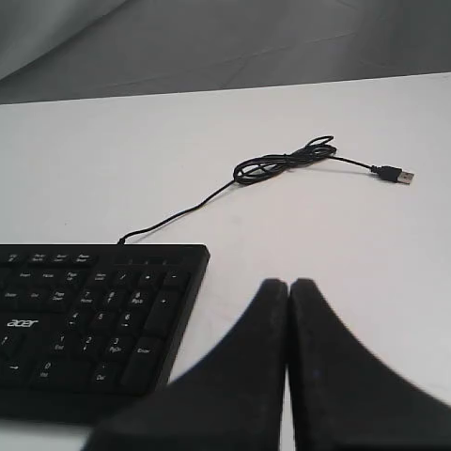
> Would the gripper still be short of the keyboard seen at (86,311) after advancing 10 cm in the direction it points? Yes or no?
yes
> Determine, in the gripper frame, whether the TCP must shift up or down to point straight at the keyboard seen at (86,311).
down
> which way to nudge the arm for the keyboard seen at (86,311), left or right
left
